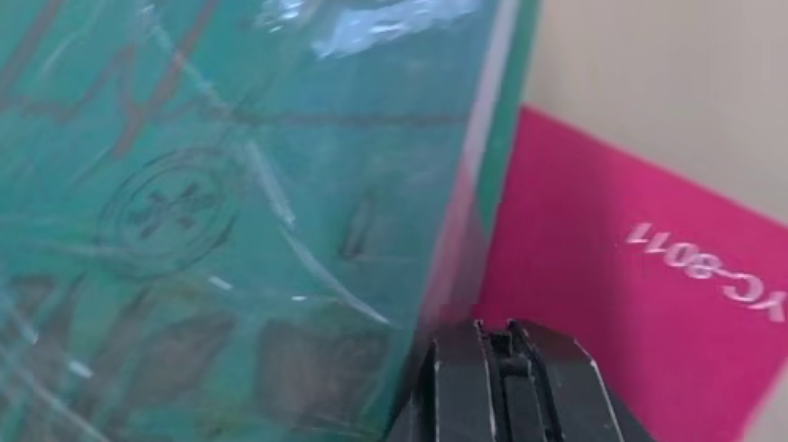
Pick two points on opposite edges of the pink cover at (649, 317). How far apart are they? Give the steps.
Actual size ~ 5.1 cm
Edges: (491, 245), (779, 377)
Apparent size = sqrt((779 - 491)**2 + (377 - 245)**2) = 317 px
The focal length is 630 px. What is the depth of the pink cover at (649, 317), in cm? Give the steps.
Distance from the camera = focal length * actual size / apparent size = 630 * 5.1 / 317 = 10.1 cm
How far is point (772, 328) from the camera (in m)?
0.10
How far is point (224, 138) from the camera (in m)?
0.12
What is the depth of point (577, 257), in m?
0.11
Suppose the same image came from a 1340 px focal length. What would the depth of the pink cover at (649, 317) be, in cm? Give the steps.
Distance from the camera = focal length * actual size / apparent size = 1340 * 5.1 / 317 = 21.6 cm
